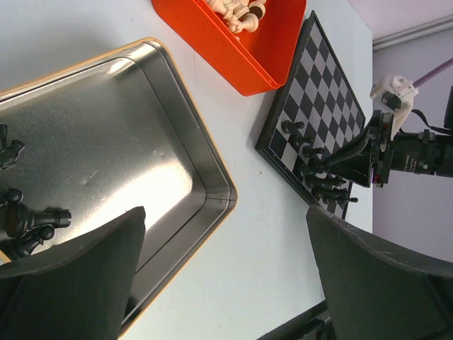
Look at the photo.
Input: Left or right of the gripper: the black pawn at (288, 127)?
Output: right
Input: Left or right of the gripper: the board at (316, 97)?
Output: right
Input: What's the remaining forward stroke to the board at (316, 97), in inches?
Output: about 13.6 in
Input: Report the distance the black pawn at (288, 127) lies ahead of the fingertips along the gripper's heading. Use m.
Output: about 0.236 m
